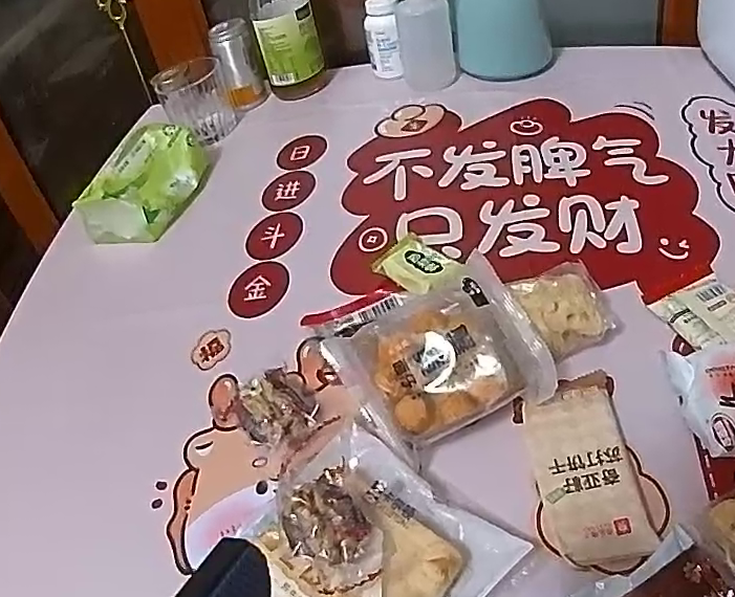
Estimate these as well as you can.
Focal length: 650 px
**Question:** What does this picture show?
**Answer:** It shows a pink table with a cartoon design and Chinese writing, holding wrapped snacks, a green tissue pack, a drinking glass and several bottles and containers along the back edge.

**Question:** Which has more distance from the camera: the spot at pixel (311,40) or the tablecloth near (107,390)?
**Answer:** The spot at pixel (311,40)

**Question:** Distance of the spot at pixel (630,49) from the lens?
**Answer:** 72.6 centimeters

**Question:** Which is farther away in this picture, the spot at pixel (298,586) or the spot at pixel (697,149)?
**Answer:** The spot at pixel (697,149)

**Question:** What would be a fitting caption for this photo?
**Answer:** Packaged snacks scattered across a pink table with playful Chinese lettering.

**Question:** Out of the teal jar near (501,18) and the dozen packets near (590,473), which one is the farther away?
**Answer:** The teal jar

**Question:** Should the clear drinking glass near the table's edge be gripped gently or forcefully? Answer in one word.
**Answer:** Gently

